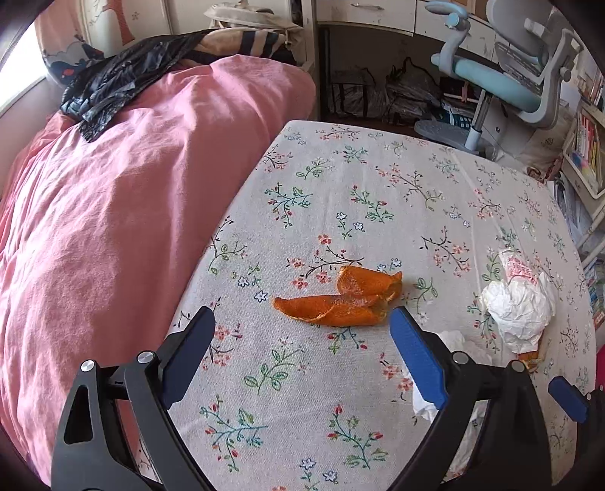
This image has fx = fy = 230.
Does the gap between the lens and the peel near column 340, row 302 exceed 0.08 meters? Yes
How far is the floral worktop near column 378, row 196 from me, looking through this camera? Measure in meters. 0.221 meters
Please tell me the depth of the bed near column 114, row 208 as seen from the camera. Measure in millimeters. 160 millimeters
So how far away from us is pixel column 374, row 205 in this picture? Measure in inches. 8.5 inches
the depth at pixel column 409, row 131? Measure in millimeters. 1091 millimeters
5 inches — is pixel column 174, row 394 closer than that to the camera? Yes
